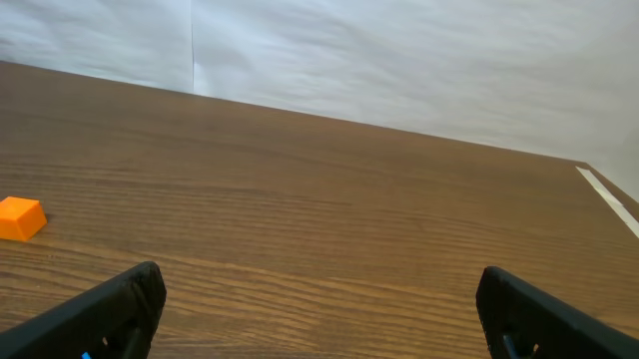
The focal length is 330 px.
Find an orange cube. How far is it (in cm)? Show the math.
Location: (20, 218)
Endpoints: (23, 198), (23, 240)
Span in pixels = 240 - 198 = 42 px
True span: about 3.7 cm
Distance = focal length * true span / span in pixels = 330 * 3.7 / 42 = 29.1 cm
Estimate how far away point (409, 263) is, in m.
0.34
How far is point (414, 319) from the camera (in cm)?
28.8
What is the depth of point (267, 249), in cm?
32.5
